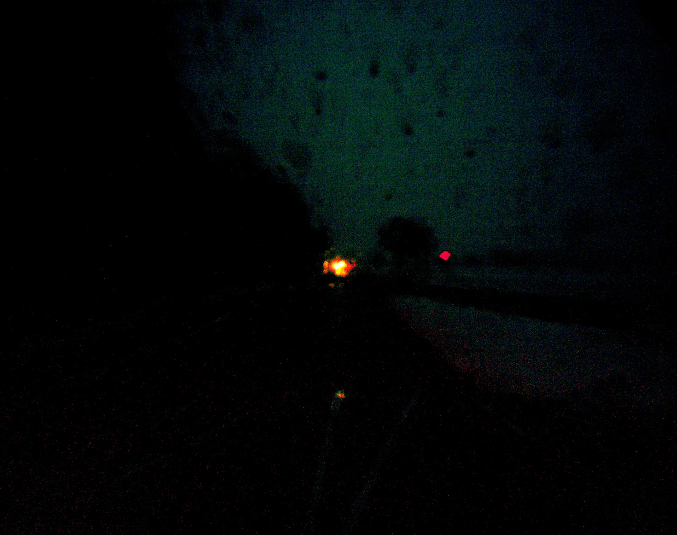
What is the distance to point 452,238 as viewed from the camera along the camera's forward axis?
1870cm

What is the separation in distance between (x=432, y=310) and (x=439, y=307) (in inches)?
27.5

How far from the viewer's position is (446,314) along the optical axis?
7045mm

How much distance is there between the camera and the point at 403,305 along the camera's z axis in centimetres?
902

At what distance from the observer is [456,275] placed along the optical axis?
2249 cm

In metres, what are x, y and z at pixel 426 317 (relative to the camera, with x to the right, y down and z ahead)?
(2.53, 1.37, 6.97)

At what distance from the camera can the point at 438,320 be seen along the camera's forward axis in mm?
6360

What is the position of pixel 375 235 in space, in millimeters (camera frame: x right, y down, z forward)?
(7071, -6799, 46367)

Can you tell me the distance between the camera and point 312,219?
47553 mm

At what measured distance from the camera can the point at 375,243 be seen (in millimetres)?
44791

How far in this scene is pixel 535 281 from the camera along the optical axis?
15.6 m

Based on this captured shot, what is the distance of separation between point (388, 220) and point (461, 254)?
2282 centimetres

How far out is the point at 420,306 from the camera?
28.5ft

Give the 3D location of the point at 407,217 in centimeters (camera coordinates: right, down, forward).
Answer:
(972, -755, 3396)
